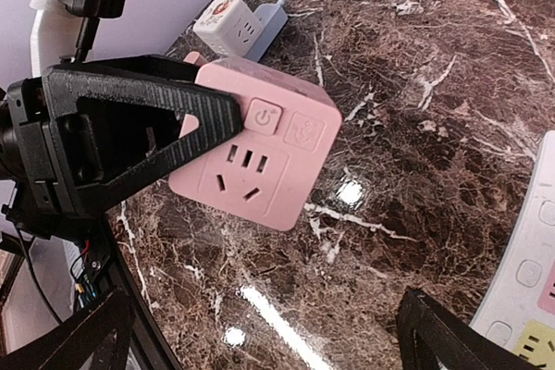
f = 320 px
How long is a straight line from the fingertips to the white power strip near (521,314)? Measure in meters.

~0.166 meters

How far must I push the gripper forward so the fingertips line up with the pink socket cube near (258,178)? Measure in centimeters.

~4.8 centimeters

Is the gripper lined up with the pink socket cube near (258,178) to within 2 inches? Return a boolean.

true

